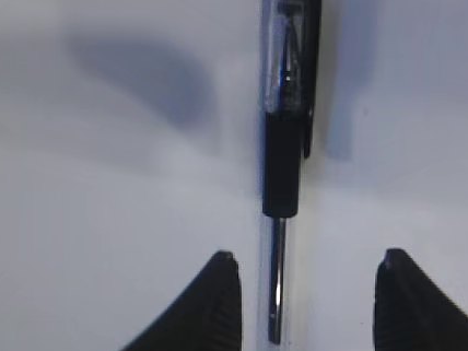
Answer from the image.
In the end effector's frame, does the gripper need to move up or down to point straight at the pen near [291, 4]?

Up

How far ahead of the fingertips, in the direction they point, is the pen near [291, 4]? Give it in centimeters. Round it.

4 centimeters

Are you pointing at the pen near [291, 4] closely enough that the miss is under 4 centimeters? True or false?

False

